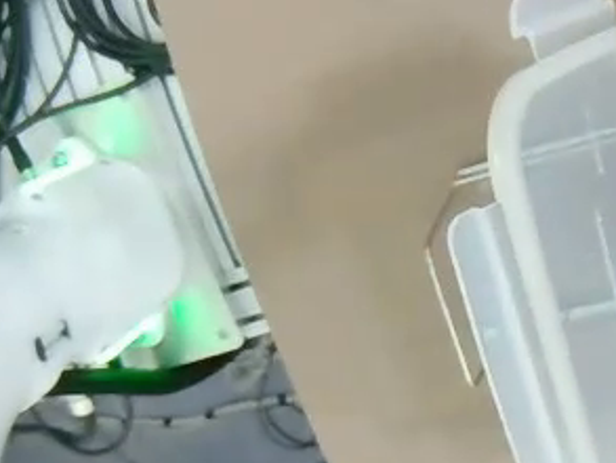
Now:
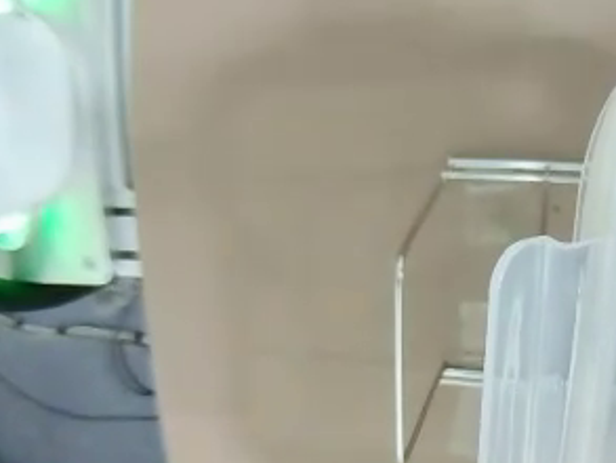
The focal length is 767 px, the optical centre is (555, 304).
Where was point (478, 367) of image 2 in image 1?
hidden
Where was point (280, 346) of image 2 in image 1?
[383, 342]
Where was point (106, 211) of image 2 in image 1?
[224, 289]
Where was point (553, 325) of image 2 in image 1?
[496, 256]
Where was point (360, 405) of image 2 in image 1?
[454, 368]
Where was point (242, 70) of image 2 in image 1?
[292, 155]
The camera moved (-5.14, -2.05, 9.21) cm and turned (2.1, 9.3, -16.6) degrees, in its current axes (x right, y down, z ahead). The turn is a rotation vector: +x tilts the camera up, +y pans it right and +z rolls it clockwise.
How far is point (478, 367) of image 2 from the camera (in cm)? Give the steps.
Match in image 1: hidden, so can't triangulate
Estimated depth ≈ 31.9 cm
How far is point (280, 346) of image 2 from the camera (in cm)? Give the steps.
Match in image 1: (383, 342)
Lens distortion: too large to triangulate
Estimated depth ≈ 31.9 cm
